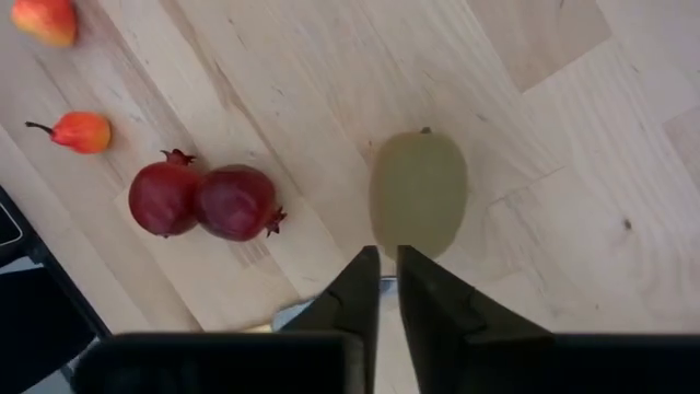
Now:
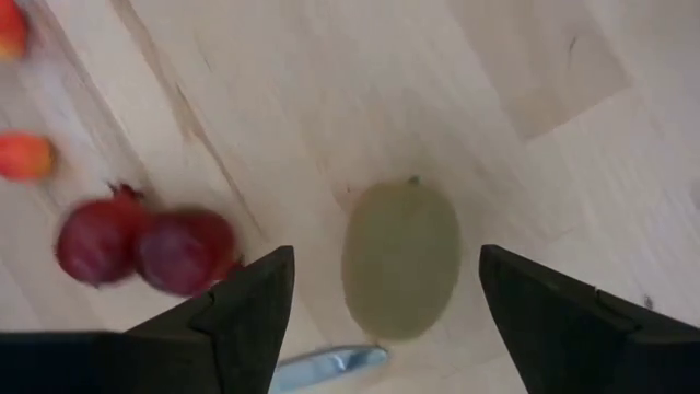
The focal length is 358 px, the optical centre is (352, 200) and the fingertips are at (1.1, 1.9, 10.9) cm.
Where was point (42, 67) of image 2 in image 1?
[93, 51]
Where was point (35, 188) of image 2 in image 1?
[98, 160]
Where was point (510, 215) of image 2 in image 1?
[509, 155]
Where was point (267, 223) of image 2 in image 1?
[301, 178]
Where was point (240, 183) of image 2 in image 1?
[275, 145]
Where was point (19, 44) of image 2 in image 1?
[69, 32]
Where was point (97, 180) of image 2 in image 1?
[151, 149]
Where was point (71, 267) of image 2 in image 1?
[144, 221]
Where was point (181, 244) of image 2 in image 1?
[233, 197]
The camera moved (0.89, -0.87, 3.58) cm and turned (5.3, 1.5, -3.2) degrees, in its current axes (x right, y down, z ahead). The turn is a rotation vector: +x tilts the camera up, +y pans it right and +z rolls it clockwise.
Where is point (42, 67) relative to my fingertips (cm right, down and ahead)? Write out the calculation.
Same point in image 1: (93, 51)
Lens distortion: small
Corrected for the turn = (93, 51) rotated by (-5.3, -1.5, 3.2) degrees = (96, 72)
Parallax in x = 96 - 42 = 54 px
Pixels from centre = 96 - 352 = -256 px
Depth = (focal length · move right - pixels from centre · move ahead) / parallax = (358 · 0.89 - (-256) · 3.58) / 54 = (318.62 - (-916.48)) / 54 = 1235.1 / 54 = 22.9 cm
Right of the camera ≈ -20.1 cm
Down from the camera ≈ -8.6 cm
Offset = (right, down, depth) - fingertips = (-20.1, -8.6, 22.9) - (1.1, 1.9, 10.9) = (-21.2, -10.5, 12.0) cm
Between the fingers? no
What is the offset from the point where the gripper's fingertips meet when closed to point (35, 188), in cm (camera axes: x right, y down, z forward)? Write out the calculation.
Same point in image 1: (98, 160)
Lens distortion: small
Corrected for the turn = (98, 160) rotated by (-5.3, -1.5, 3.2) degrees = (87, 178)
Parallax in x = 87 - 35 = 52 px
Pixels from centre = 87 - 352 = -265 px
Depth = (focal length · move right - pixels from centre · move ahead) / parallax = (358 · 0.89 - (-265) · 3.58) / 52 = (318.62 - (-948.7)) / 52 = 1267.32 / 52 = 24.4 cm
Right of the camera ≈ -21.9 cm
Down from the camera ≈ -0.8 cm
Offset = (right, down, depth) - fingertips = (-21.9, -0.8, 24.4) - (1.1, 1.9, 10.9) = (-23.0, -2.7, 13.5) cm
Between the fingers? no
